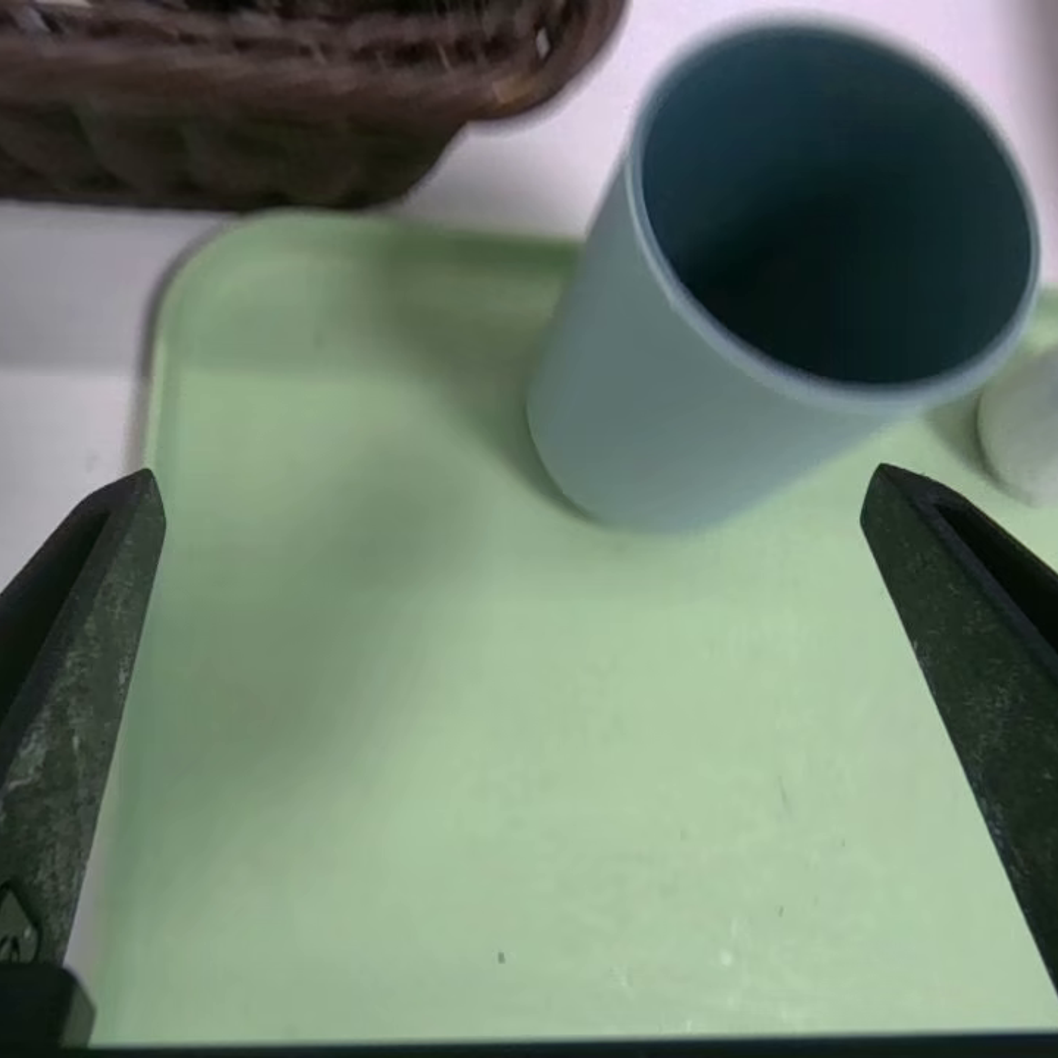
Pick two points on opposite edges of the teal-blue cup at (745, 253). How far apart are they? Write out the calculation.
Actual span: about 6.9 cm
Edge pixels: (655, 85), (850, 449)
Span in the image = sqrt((850 - 655)^2 + (449 - 85)^2) = 413 px
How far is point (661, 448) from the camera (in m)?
0.185
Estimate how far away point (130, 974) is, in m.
0.206
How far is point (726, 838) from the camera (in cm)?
22.8
